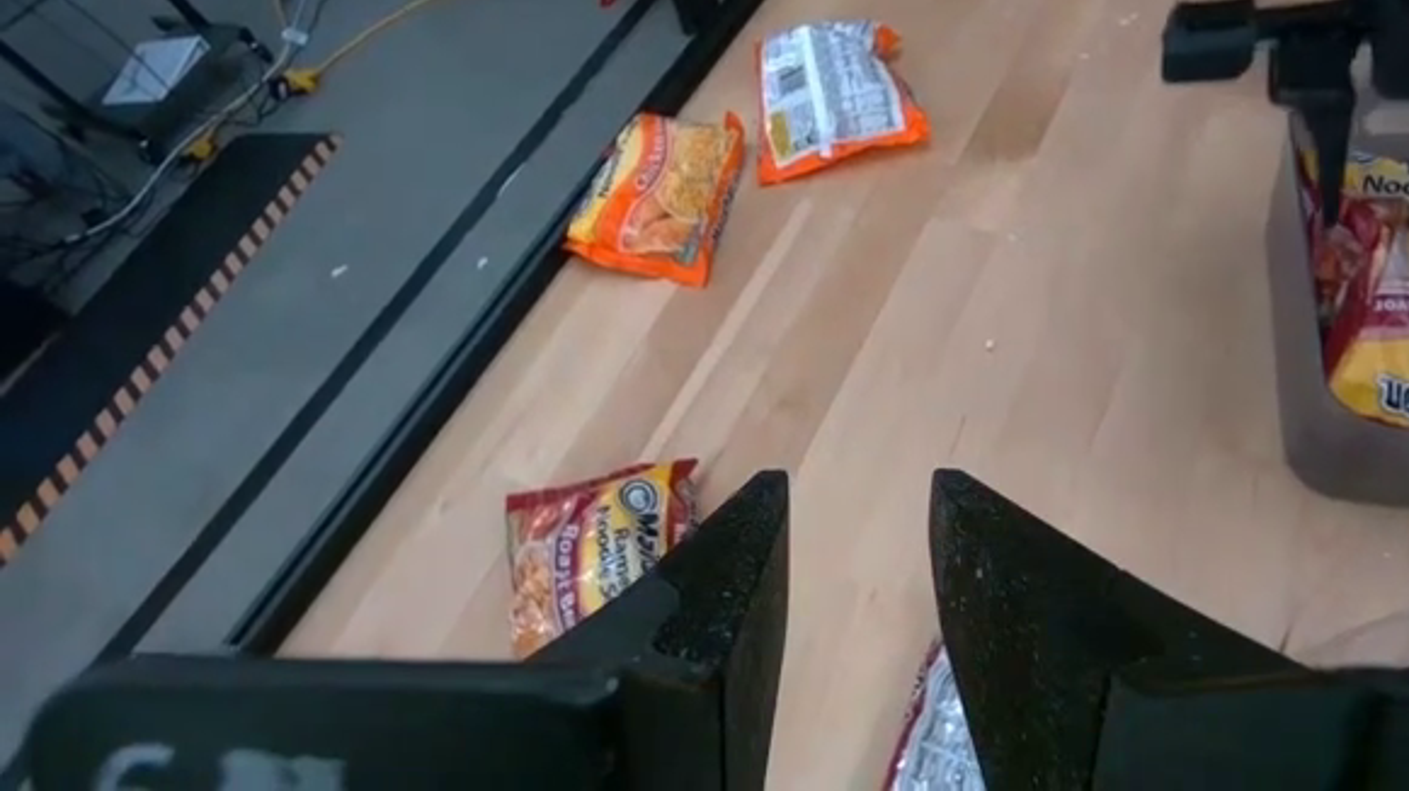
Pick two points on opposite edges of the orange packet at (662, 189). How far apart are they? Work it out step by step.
Actual size ≈ 9.1 cm
Opposite edges: (599, 171), (725, 207)
Apparent size = sqrt((725 - 599)^2 + (207 - 171)^2) = 131 px
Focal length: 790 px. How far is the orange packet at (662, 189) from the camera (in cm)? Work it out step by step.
Depth = focal length * actual size / apparent size = 790 * 9.1 / 131 = 54.9 cm
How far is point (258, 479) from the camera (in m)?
1.704
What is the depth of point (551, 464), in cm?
47.9
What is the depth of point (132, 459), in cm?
183.1
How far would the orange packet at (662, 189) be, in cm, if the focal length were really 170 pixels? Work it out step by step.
Depth = focal length * actual size / apparent size = 170 * 9.1 / 131 = 11.8 cm
